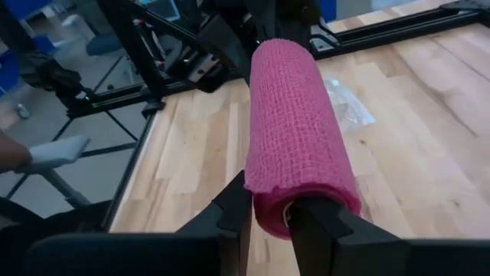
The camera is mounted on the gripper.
To be level with the plastic wrapper, the gripper must still advance 29.7 cm.
Centering the claw on the pink roll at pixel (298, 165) means moving it 0.7 cm to the right and 1.8 cm up.
The estimated depth of the pink roll from the camera is 8.3 cm.
Aligning the TCP with the plastic wrapper requires a shift to the right.
